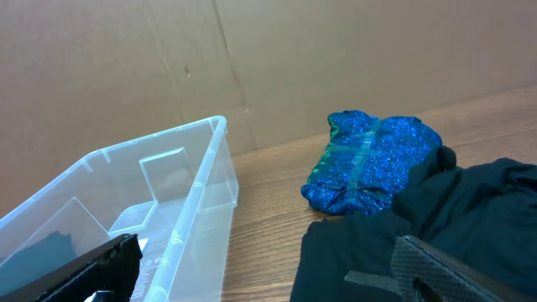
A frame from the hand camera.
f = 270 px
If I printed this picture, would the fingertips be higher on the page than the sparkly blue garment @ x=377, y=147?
No
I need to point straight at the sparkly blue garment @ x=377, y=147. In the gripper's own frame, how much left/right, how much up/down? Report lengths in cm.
Right: 16 centimetres; down: 9 centimetres
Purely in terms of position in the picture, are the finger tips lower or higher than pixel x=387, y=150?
Lower
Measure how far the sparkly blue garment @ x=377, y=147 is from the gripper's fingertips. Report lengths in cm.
Approximately 35 centimetres
